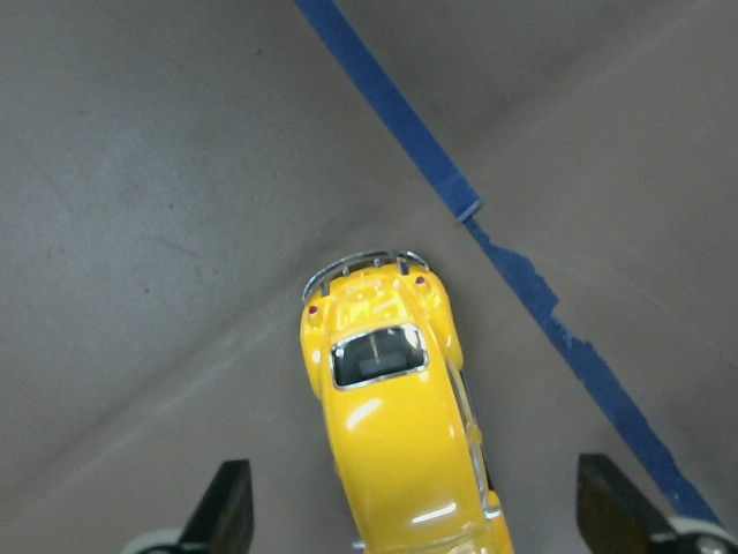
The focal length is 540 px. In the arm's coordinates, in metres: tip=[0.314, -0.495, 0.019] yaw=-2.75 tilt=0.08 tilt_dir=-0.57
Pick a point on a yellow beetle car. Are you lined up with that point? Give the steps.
Yellow beetle car: at (383, 354)
Spot straight below the gripper: (410, 470)
Offset right in the image ≈ -0.008 m
Offset up in the image ≈ 0.037 m
Image right, in the arm's axes = (cos(yaw), sin(yaw)) = (cos(-2.75), sin(-2.75)) = (-0.924, -0.382)
Image up, in the arm's axes = (-sin(yaw), cos(yaw)) = (0.382, -0.924)
Move = offset right × image right + offset up × image up = -0.008 × (-0.924, -0.382) + 0.037 × (0.382, -0.924) = (0.022, -0.031) m
Goal = tip + move = (0.314, -0.495) + (0.022, -0.031) = (0.336, -0.526) m
Distance to move = √(0.022² + (-0.031)²) = 0.038 m
Lined up (within 0.02 m)? 0.038 ≥ 0.02, so no
